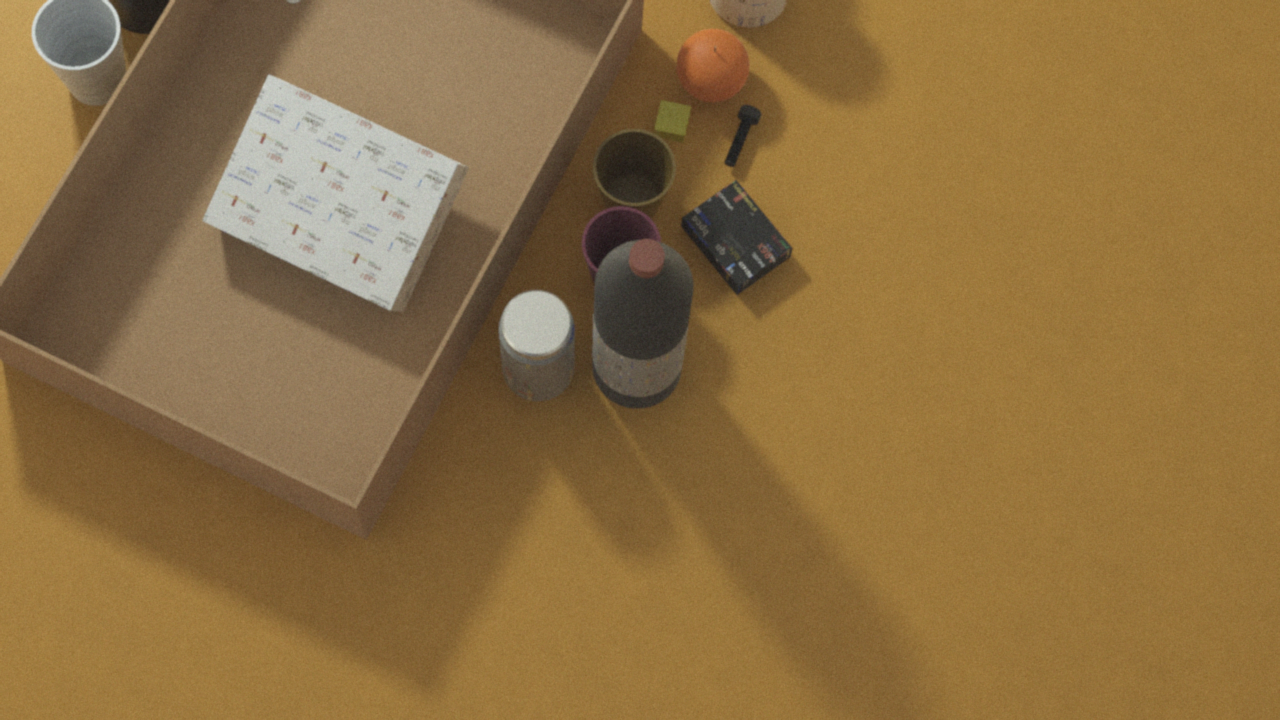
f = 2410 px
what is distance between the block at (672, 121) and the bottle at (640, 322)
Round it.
0.4 m
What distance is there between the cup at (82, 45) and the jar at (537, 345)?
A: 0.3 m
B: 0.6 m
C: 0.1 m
B
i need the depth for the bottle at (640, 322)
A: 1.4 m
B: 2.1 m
B
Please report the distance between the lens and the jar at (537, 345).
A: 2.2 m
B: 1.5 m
A
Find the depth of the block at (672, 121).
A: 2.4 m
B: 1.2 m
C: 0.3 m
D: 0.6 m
A
